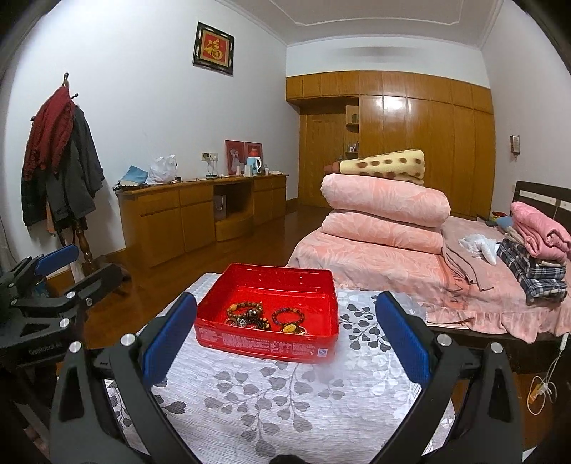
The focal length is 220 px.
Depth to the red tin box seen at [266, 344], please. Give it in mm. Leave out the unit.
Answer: 314
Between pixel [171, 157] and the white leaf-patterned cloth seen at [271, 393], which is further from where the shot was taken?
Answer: pixel [171, 157]
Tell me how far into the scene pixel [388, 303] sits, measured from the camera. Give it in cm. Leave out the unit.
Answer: 9.8
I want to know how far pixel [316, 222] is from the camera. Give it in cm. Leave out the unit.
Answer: 303.8
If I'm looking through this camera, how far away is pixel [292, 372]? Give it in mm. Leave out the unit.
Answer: 299
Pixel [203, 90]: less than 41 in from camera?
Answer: No
